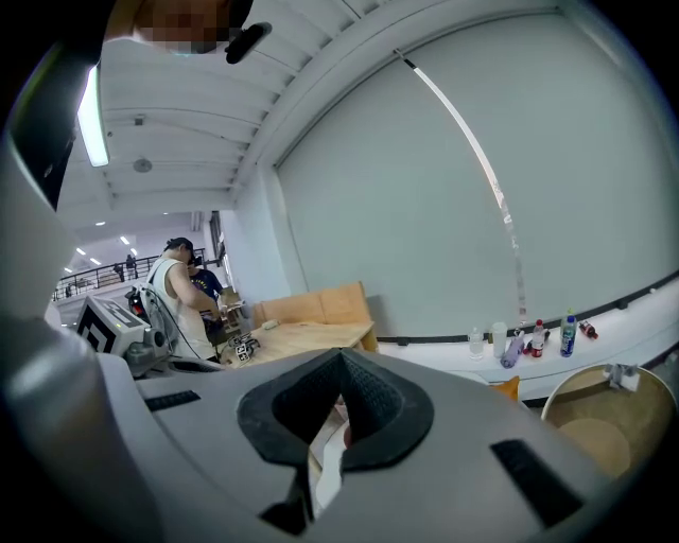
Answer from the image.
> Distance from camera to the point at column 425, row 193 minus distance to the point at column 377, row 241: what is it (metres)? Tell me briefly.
-0.258m.
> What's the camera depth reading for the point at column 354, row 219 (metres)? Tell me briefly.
Close to 1.147m.
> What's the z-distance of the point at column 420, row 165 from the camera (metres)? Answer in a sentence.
Its depth is about 0.794m.
